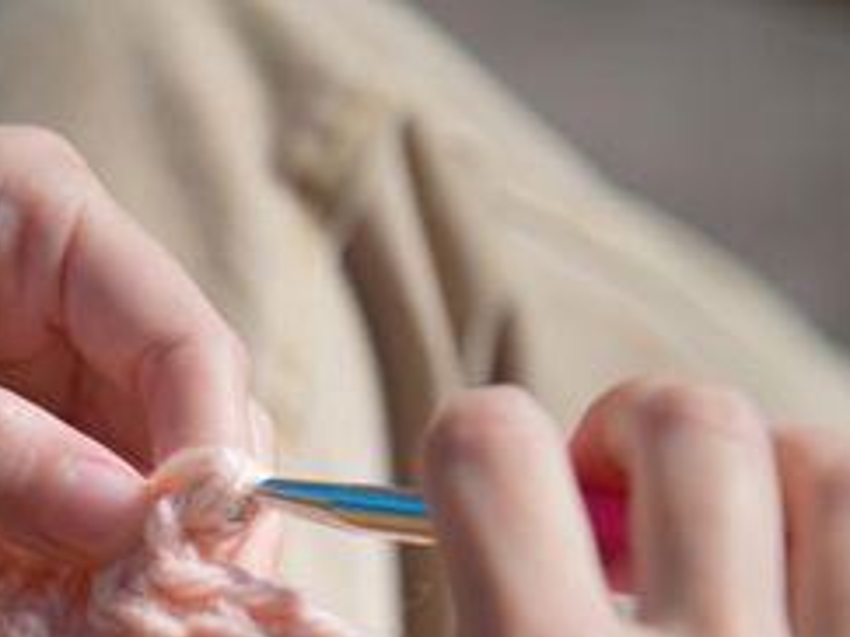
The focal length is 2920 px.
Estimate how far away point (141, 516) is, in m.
0.51
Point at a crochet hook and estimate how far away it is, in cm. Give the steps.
Location: (414, 512)
Edges: (257, 495), (624, 533)
Size in pixels = √((624 − 257)² + (533 − 495)²) = 369 px
Actual size ≈ 6.2 cm
Depth = focal length × actual size ÷ size in pixels = 2920 × 6.2 ÷ 369 = 49.1 cm
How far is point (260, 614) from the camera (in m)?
0.50
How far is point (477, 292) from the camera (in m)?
0.68
